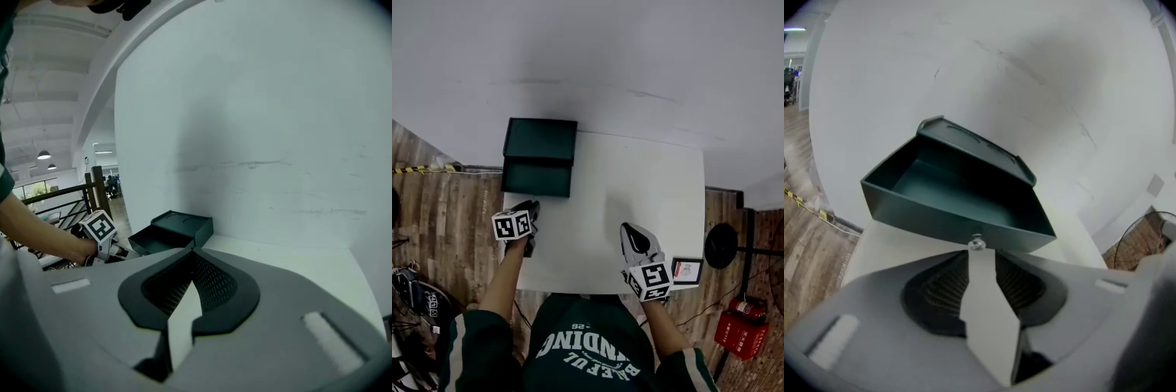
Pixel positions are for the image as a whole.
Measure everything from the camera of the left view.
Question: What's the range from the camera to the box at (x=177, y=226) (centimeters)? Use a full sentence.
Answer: The camera is separated from the box at (x=177, y=226) by 45.0 centimeters.

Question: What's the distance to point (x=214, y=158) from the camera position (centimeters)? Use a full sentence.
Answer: Point (x=214, y=158) is at a depth of 40.8 centimeters.

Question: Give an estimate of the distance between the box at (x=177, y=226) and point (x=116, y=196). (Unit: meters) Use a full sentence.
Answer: The 3D distance between the box at (x=177, y=226) and point (x=116, y=196) comes to 4.655 meters.

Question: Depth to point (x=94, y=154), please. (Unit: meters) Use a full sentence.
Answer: The distance between the lens and point (x=94, y=154) is 2.832 meters.

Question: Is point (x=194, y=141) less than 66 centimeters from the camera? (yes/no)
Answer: yes

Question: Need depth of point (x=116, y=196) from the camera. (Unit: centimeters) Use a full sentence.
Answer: In this image, the depth of point (x=116, y=196) is roughly 397.3 centimeters.

